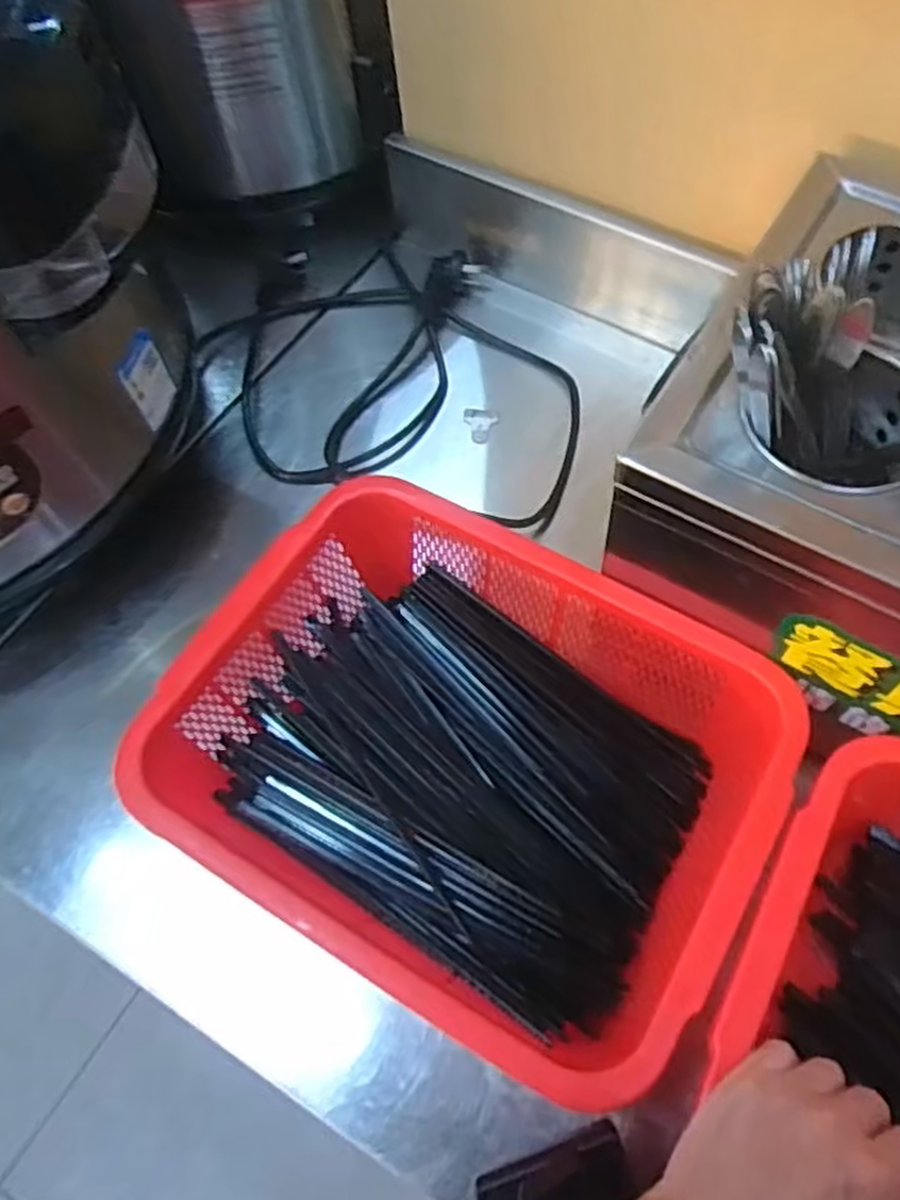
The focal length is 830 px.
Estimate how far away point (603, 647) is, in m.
0.469
